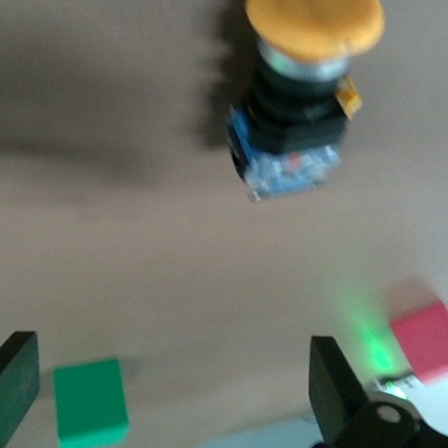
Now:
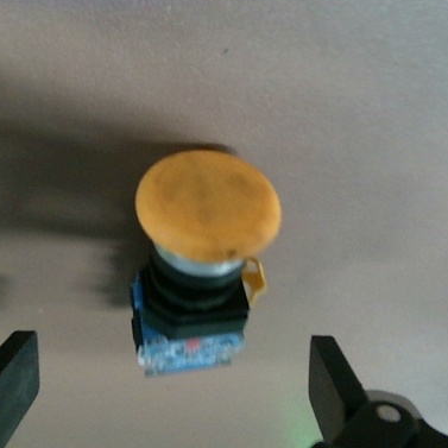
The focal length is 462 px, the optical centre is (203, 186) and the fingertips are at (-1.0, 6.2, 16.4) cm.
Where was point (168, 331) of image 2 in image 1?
[274, 147]
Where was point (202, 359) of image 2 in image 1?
[301, 179]
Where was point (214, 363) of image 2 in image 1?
[311, 183]
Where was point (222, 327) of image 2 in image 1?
[323, 140]
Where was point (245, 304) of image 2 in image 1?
[343, 115]
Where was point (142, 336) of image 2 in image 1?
[247, 160]
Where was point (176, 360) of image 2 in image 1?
[279, 181]
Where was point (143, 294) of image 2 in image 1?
[247, 117]
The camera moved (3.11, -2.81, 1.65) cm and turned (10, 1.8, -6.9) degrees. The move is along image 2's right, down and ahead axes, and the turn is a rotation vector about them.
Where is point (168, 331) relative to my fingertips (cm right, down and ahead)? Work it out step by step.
In image 1: (274, 147)
Lens distortion: small
Corrected for the turn = (274, 147) rotated by (-10, -1.8, 6.9) degrees = (259, 236)
Disparity in y = 236 - 331 = -95 px
Pixels from centre = 236 - 186 = 50 px
Depth = (focal length * move down - pixels from centre * move ahead) / disparity = (462 * (-2.81) - 50 * 1.65) / (-95) = (-1298.22 - 82.5) / (-95) = -1380.72 / (-95) = 14.5 cm
Right of the camera = (x - centre x) * depth / focal length = (168 - 203) * 14.5 / 462 = -1.1 cm
Down from the camera = (y - centre y) * depth / focal length = (331 - 186) * 14.5 / 462 = 4.6 cm
Offset = (right, down, depth) - fingertips = (-1.1, 4.6, 14.5) - (-1.0, 6.2, 16.4) = (-0.1, -1.6, -1.9) cm
Is that point where the fingertips would close? no
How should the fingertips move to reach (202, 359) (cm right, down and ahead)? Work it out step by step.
In image 1: (301, 179)
Lens distortion: small
Corrected for the turn = (301, 179) rotated by (-10, -1.8, 6.9) degrees = (283, 271)
Disparity in y = 271 - 359 = -88 px
Pixels from centre = 271 - 186 = 85 px
Depth = (focal length * move down - pixels from centre * move ahead) / disparity = (462 * (-2.81) - 85 * 1.65) / (-88) = (-1298.22 - 140.25) / (-88) = -1438.47 / (-88) = 16.3 cm
Right of the camera = (x - centre x) * depth / focal length = (202 - 203) * 16.3 / 462 = 0.0 cm
Down from the camera = (y - centre y) * depth / focal length = (359 - 186) * 16.3 / 462 = 6.1 cm
Offset = (right, down, depth) - fingertips = (0.0, 6.1, 16.3) - (-1.0, 6.2, 16.4) = (1.0, -0.1, -0.1) cm
Is that point where the fingertips would close? yes
